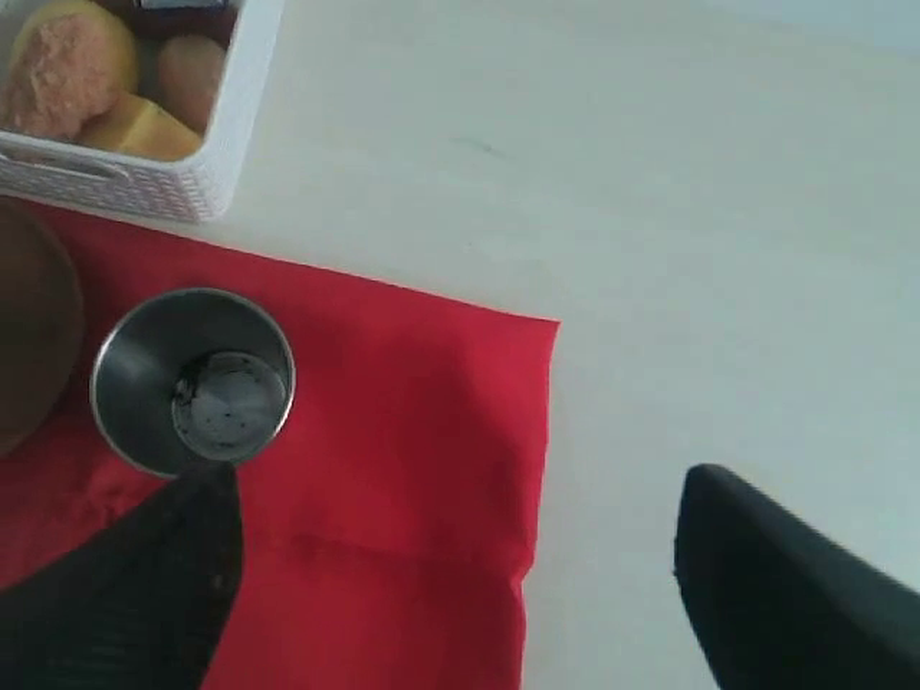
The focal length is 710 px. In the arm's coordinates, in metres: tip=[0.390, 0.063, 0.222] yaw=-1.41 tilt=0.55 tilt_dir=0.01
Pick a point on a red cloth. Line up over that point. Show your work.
Red cloth: at (391, 499)
Going straight down, the gripper lands at: (406, 470)
Offset right in the picture ~ -0.006 m
Offset up in the picture ~ -0.014 m
Picture right, in the arm's axes = (cos(yaw), sin(yaw)) = (cos(-1.41), sin(-1.41)) = (0.160, -0.987)
Picture up, in the arm's axes = (-sin(yaw), cos(yaw)) = (0.987, 0.160)
Move = offset right * picture right + offset up * picture up = -0.006 * (0.160, -0.987) + (-0.014) * (0.987, 0.160) = (-0.015, 0.004) m
Goal = tip + move = (0.390, 0.063) + (-0.015, 0.004) = (0.375, 0.067) m
Length of the move = sqrt((-0.015)**2 + 0.004**2) = 0.016 m
Lined up already (within 0.02 m)? 0.016 < 0.02, so yes
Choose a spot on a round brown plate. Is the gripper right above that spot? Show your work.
Round brown plate: at (39, 283)
Going straight down, the gripper lands at: (406, 470)
Offset right in the picture ~ -0.181 m
Offset up in the picture ~ 0.087 m
Picture right, in the arm's axes = (cos(yaw), sin(yaw)) = (cos(-1.41), sin(-1.41)) = (0.160, -0.987)
Picture up, in the arm's axes = (-sin(yaw), cos(yaw)) = (0.987, 0.160)
Move = offset right * picture right + offset up * picture up = -0.181 * (0.160, -0.987) + 0.087 * (0.987, 0.160) = (0.057, 0.193) m
Goal = tip + move = (0.390, 0.063) + (0.057, 0.193) = (0.447, 0.256) m
Length of the move = sqrt(0.057**2 + 0.193**2) = 0.201 m
Lined up (within 0.02 m)? 0.201 >= 0.02, so no
